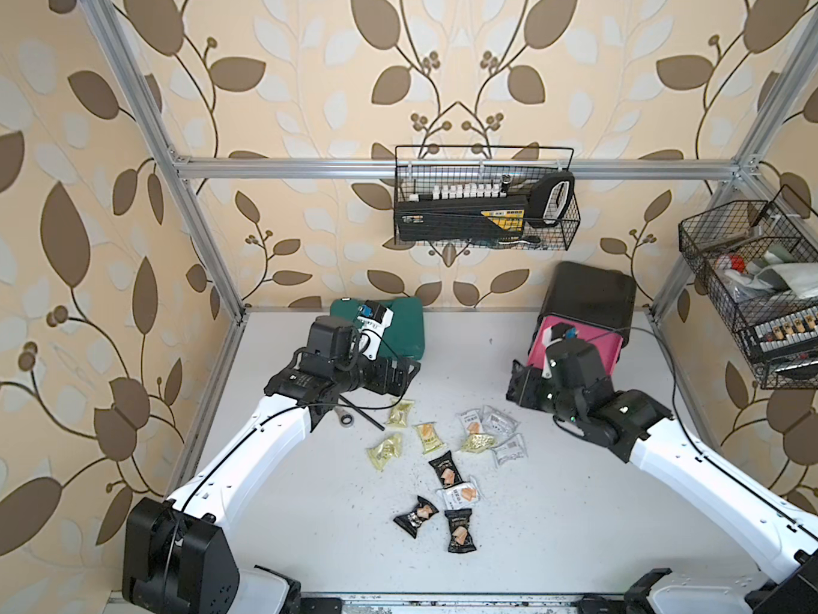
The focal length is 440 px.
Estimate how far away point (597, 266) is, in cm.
112.2
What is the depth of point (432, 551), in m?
0.84
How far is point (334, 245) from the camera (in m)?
1.10
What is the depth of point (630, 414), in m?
0.54
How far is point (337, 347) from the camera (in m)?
0.63
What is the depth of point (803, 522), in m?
0.43
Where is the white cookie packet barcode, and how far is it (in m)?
(515, 447), 0.950 m
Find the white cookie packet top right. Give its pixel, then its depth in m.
(495, 422), 0.982 m
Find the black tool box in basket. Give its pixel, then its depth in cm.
(448, 212), 83.4 cm
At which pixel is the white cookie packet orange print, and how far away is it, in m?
(471, 419), 0.993 m
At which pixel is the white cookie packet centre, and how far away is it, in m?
(462, 495), 0.882 m
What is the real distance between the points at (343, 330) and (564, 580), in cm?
60.3
